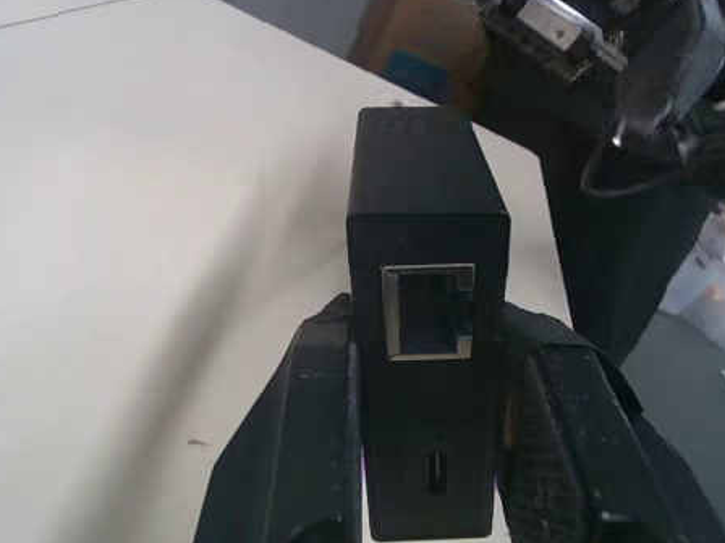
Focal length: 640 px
The camera sees the empty port at <431, 314> at a depth of 8.1 cm.
The camera sees the point at <182, 293> at a depth of 25.8 cm.
The camera sees the point at <492, 185> at a depth of 8.5 cm.
The camera sees the point at <604, 425> at a depth of 6.4 cm.
The camera sees the point at <180, 498> at a depth of 18.8 cm.
The camera sees the point at <311, 346> at a depth of 7.9 cm.
The distance from the camera to the point at <33, 509> is 16.7 cm.
